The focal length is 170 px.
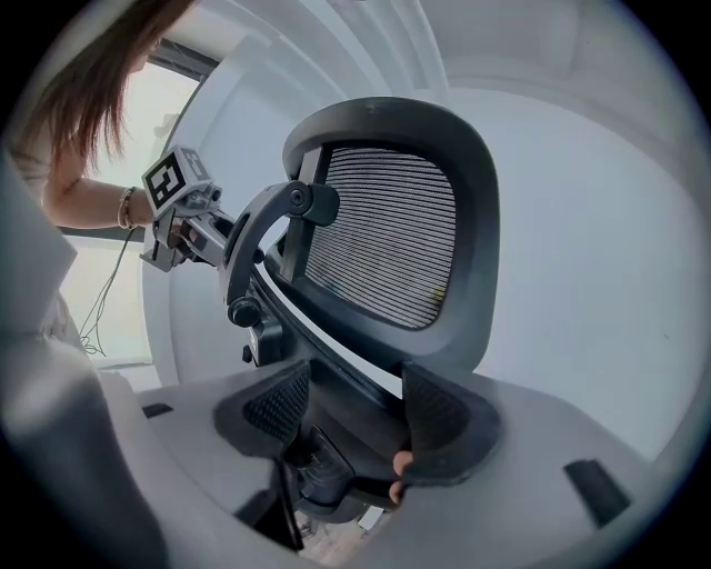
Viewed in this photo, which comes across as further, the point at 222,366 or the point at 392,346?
the point at 222,366

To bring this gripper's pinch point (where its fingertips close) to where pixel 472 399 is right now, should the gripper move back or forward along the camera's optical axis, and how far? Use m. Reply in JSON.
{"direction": "back", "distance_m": 0.061}

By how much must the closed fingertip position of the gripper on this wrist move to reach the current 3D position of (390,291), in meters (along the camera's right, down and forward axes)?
(0.030, -0.047, 0.001)

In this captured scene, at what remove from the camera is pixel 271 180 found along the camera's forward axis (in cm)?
65.6

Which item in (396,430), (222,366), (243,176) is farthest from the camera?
(222,366)

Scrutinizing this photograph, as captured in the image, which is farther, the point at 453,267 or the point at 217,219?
the point at 217,219

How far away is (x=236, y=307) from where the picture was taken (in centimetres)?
10.1

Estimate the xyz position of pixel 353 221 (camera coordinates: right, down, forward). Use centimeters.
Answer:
(-0.1, -4.3, 11.5)

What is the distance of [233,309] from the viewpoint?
10.1 centimetres

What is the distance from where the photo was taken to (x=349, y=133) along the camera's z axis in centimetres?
9.8

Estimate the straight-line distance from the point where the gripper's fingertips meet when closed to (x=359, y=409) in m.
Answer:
0.03

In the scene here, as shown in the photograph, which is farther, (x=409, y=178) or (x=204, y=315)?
(x=204, y=315)

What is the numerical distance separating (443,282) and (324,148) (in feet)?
0.43

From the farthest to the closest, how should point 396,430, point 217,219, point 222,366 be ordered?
point 222,366 > point 217,219 > point 396,430

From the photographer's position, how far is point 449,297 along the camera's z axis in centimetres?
9.7

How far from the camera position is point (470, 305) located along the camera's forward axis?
96 millimetres

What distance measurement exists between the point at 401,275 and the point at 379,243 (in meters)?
0.03

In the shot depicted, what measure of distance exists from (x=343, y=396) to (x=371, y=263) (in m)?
0.08

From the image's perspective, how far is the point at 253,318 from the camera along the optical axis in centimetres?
10.6

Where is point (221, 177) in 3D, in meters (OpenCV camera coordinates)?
(-0.535, -0.421, 0.498)

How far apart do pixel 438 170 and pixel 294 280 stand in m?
0.13

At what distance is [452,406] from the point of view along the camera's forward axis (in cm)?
4.9

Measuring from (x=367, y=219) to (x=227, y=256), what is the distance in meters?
0.11

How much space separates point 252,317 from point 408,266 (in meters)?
0.11

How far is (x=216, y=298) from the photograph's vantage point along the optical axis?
2.169 ft

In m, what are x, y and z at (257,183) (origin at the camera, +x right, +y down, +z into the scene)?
(-0.437, -0.438, 0.619)

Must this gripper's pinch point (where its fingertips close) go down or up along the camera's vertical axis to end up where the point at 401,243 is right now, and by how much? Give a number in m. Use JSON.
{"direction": "up", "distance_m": 0.078}
